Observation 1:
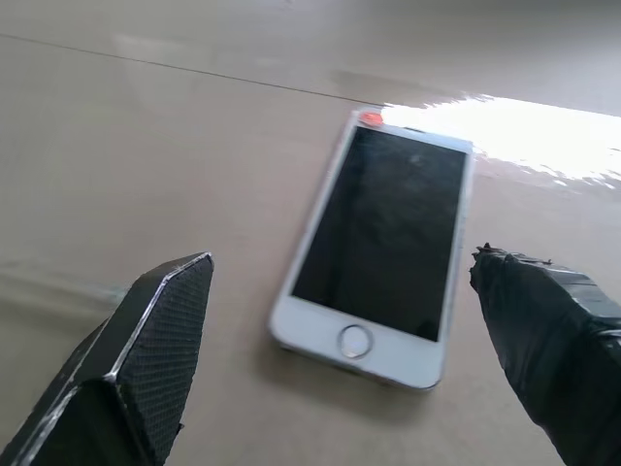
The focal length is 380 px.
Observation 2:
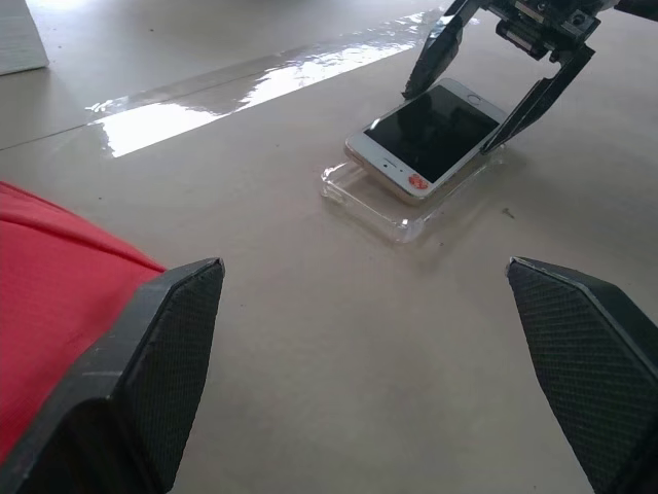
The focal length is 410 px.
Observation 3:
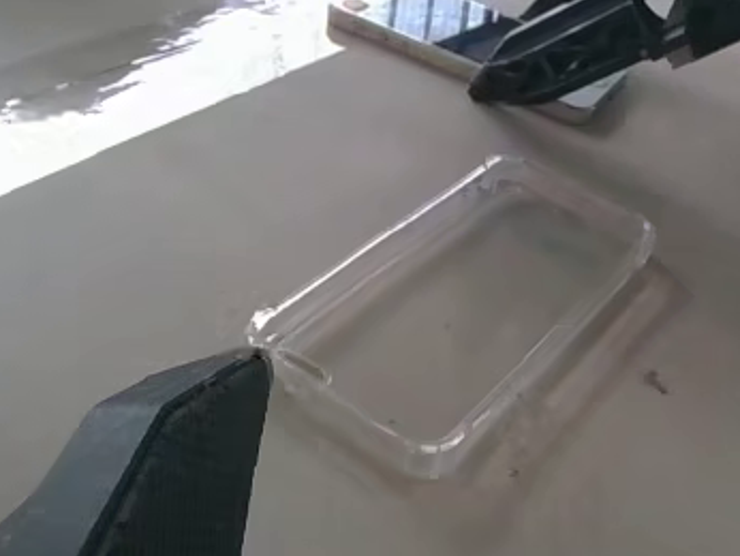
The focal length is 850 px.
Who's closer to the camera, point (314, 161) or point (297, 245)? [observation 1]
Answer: point (297, 245)
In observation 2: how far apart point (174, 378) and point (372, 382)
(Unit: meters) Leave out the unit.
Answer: 0.086
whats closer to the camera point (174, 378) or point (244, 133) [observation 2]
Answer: point (174, 378)
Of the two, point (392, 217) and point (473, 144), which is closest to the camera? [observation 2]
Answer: point (392, 217)
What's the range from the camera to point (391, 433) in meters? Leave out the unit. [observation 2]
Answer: 0.130
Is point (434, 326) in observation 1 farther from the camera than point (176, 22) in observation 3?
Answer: No
